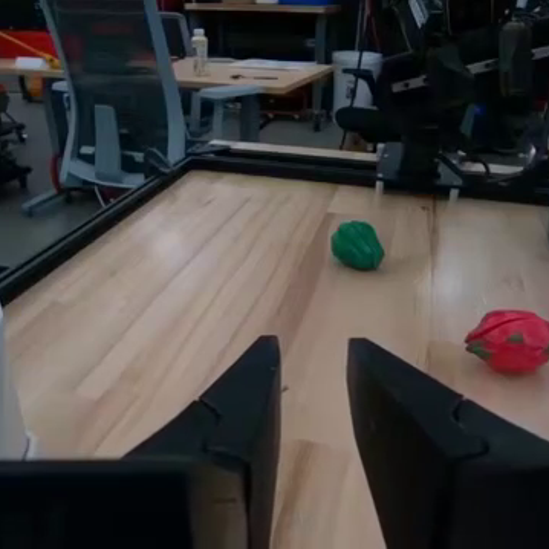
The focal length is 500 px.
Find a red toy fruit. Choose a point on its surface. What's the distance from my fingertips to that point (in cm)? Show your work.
Where the fingertips would meet: at (315, 365), depth ≈ 11.0 cm
Red toy fruit: at (516, 341), depth ≈ 36.8 cm
Ahead = object depth - fingertip depth = 36.8 - 11.0 = 25.8 cm
Right of the fingertips ≈ 17.4 cm
Down from the fingertips ≈ 2.8 cm
Straight-line distance = sqrt(ahead^2 + right^2 + down^2) = sqrt(25.8^2 + 17.4^2 + 2.8^2) = 31.2 cm
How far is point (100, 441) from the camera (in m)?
0.330
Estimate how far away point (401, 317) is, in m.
0.459
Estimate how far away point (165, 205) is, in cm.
69.4
